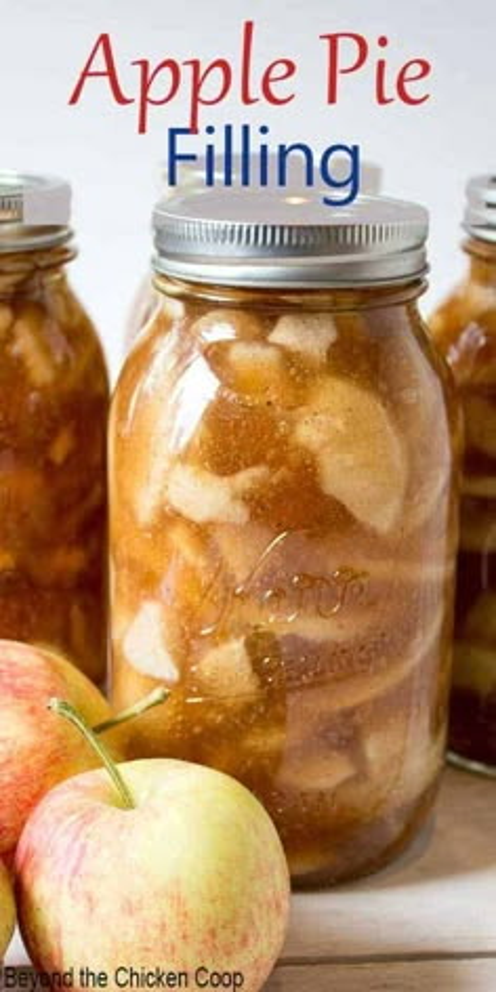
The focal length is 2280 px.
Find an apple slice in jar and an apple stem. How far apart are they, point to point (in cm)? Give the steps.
Apple slice in jar: pixel (356, 450), depth ≈ 58.8 cm
Apple stem: pixel (95, 745), depth ≈ 56.2 cm
Difference in the image plane ≈ 9.8 cm
Depth difference = 58.8 - 56.2 = 2.6 cm
Straight-line distance = √(difference in the image plane² + depth difference²) = √(9.8² + 2.6²) = 10.1 cm
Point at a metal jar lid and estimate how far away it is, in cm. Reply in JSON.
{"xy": [288, 238], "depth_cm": 57.9}
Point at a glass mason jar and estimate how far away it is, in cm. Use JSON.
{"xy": [293, 520], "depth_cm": 59.0}
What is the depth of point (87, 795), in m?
0.558
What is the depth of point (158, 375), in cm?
60.9
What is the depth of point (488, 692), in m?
0.681
